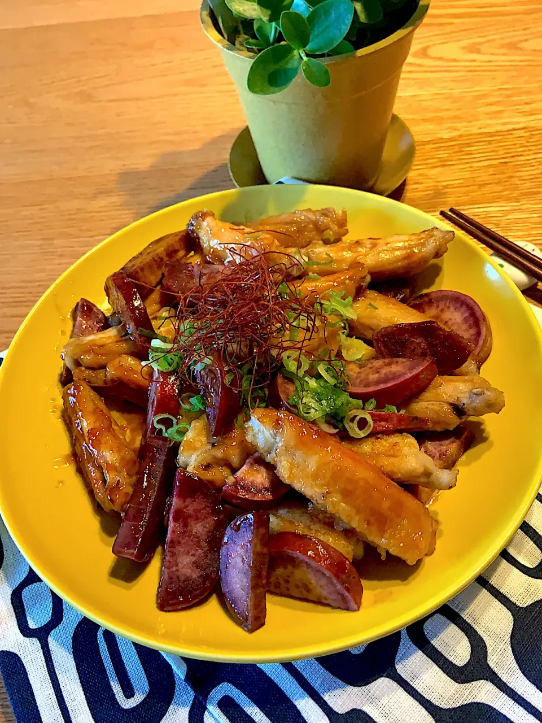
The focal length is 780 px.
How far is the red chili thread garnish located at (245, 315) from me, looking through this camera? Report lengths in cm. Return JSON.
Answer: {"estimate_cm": 36}
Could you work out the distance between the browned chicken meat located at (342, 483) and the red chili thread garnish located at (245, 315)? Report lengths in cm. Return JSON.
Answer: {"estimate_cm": 10}
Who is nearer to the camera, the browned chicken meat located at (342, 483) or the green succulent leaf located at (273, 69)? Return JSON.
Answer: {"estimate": "browned chicken meat"}
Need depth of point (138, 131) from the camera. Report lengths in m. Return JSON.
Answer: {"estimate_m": 0.57}
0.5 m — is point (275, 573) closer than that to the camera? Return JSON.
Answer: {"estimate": true}
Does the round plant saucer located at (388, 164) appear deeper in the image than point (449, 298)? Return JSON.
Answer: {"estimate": true}
